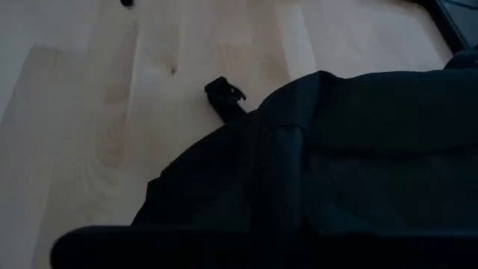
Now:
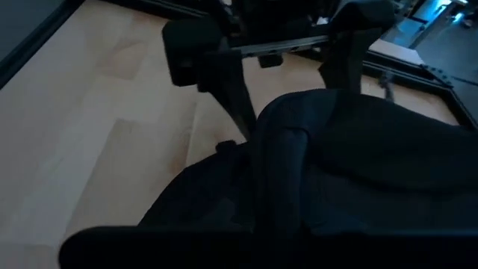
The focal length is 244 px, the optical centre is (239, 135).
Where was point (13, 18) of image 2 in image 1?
out of view
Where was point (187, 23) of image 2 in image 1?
moved
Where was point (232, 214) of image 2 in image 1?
on the gripper
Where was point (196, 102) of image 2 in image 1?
[137, 22]
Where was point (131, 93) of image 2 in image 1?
[50, 14]
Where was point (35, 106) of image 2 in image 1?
out of view
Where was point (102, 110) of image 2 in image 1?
[11, 36]
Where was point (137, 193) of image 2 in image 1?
[71, 131]
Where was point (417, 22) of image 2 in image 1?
out of view
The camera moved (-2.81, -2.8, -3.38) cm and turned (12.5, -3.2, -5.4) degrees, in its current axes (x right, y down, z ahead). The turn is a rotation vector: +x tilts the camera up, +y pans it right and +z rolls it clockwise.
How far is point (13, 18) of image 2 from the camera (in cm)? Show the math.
Match in image 1: out of view, so can't triangulate
Estimated depth ≈ 32.0 cm
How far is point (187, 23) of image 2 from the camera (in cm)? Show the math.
Match in image 1: it moved, so can't triangulate
Estimated depth ≈ 16.5 cm
